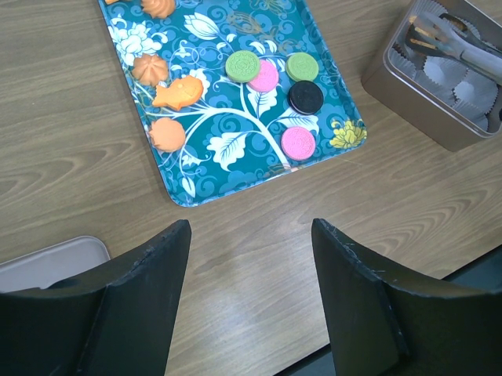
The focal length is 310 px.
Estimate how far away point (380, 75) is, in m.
0.402
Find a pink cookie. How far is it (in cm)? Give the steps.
Location: (265, 81)
Edges: (259, 74), (277, 84)
Apparent span = √((277 - 259)² + (84 - 74)²) = 21 px
True span ≈ 2.6 cm
Distance = focal length × true span / apparent span = 310 × 2.6 / 21 = 38.4 cm
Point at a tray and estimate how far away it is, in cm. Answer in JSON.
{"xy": [230, 153], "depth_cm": 36.6}
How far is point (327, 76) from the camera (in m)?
0.423
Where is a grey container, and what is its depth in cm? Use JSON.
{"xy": [384, 81], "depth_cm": 40.4}
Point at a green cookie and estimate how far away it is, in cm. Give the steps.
Location: (243, 63)
Edges: (226, 66), (260, 66)
Apparent span = 260 - 226 = 34 px
True span ≈ 4.2 cm
Distance = focal length × true span / apparent span = 310 × 4.2 / 34 = 38.3 cm
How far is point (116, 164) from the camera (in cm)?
33.8
